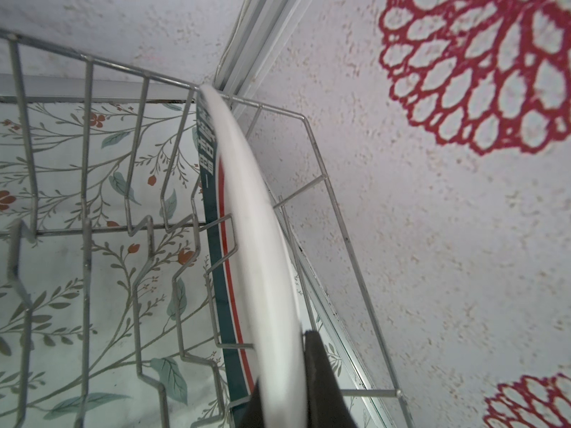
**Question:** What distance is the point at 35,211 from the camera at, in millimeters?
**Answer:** 182 millimeters

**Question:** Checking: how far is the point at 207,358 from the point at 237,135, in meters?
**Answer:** 0.189 meters

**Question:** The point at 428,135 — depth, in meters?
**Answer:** 0.222 meters

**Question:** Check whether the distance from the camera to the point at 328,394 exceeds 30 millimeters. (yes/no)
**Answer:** yes

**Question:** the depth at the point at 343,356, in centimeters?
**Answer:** 29.1 centimeters

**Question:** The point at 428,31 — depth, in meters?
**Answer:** 0.199 meters

